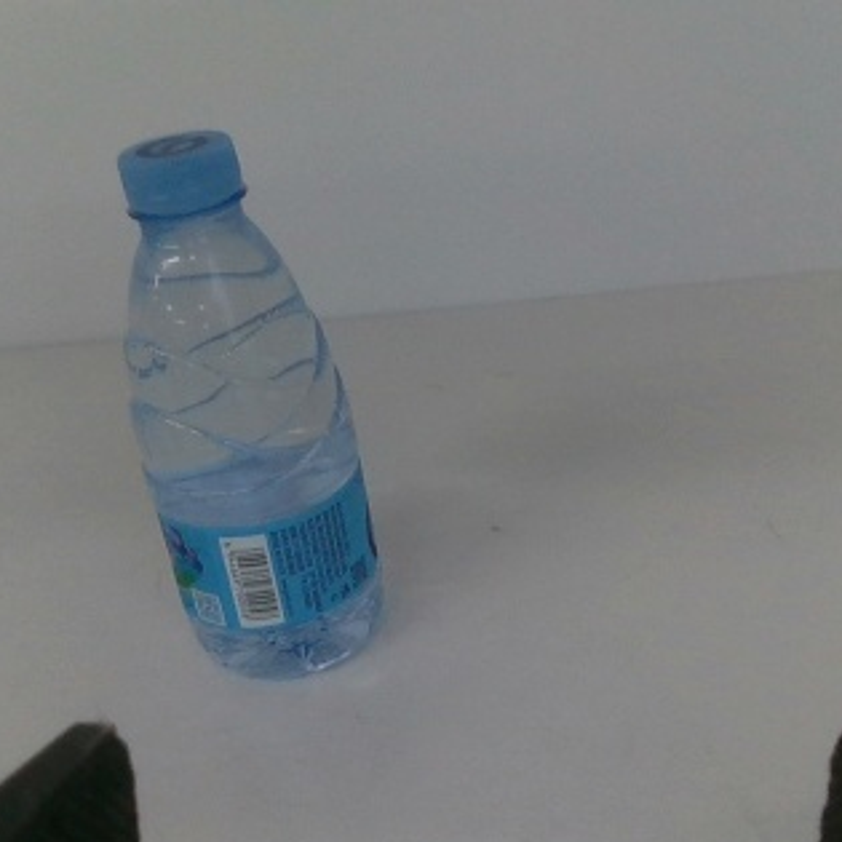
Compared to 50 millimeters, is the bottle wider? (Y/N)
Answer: Y
